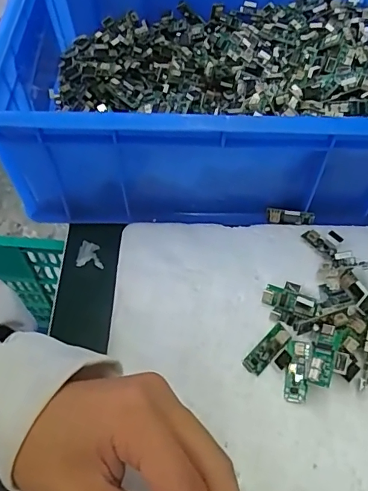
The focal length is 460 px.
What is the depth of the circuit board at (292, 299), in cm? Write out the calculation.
Edges: (262, 296), (316, 307)
Physical size: about 4.0 cm
Apparent size = sqrt((316 - 262)^2 + (307 - 296)^2) = 55 px
Depth = focal length * physical size / apparent size = 460 * 4.0 / 55 = 33.5 cm
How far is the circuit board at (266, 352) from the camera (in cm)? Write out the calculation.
Edges: (286, 328), (247, 371)
Physical size: about 4.0 cm
Apparent size = sqrt((286 - 247)^2 + (371 - 328)^2) = 58 px
Depth = focal length * physical size / apparent size = 460 * 4.0 / 58 = 31.7 cm
